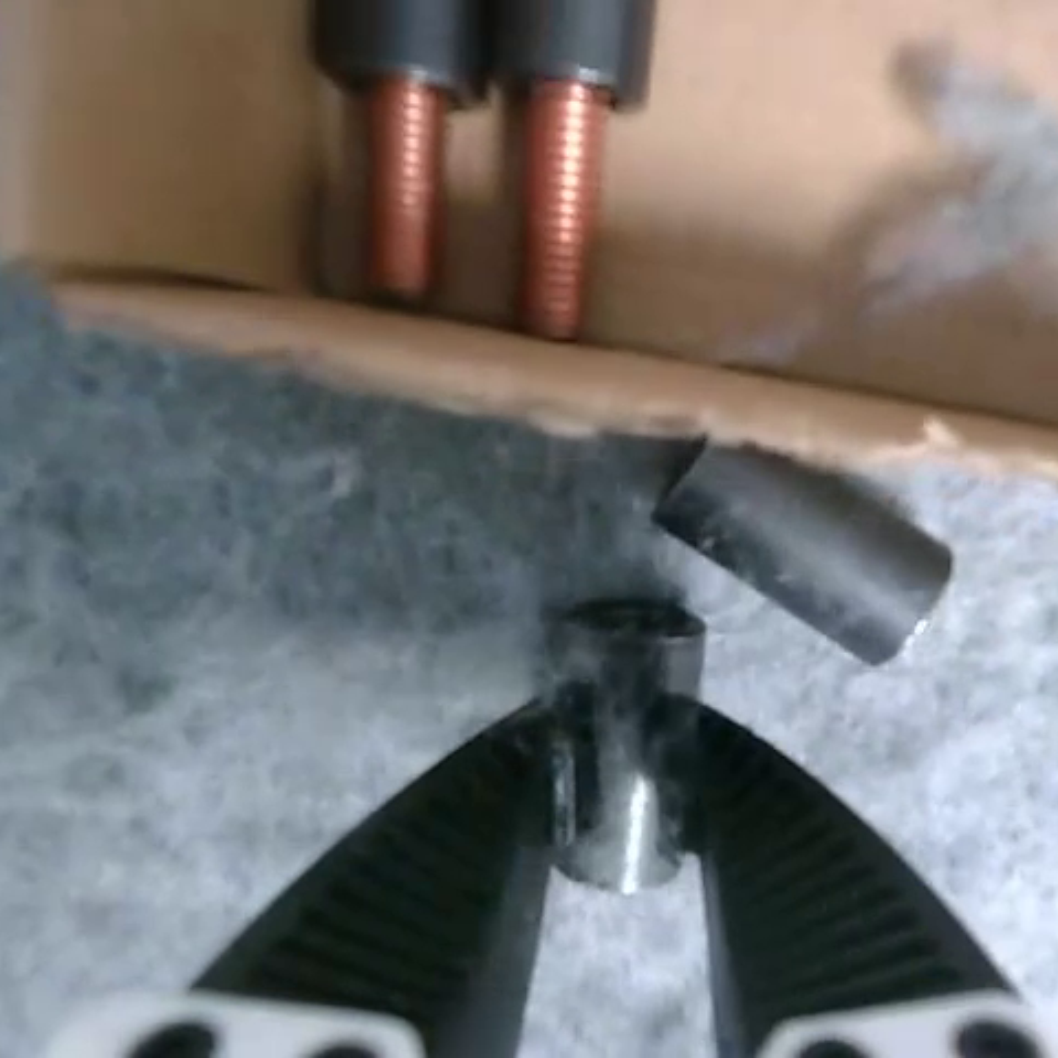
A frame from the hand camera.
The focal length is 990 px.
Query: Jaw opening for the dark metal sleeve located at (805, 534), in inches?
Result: 0.6 in.
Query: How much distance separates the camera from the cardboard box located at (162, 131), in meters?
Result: 0.085 m.
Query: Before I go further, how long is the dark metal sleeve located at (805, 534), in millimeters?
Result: 32 mm.
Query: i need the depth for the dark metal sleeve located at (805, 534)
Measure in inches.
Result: 4.5 in.
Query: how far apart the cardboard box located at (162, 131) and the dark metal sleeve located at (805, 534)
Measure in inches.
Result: 2.9 in.
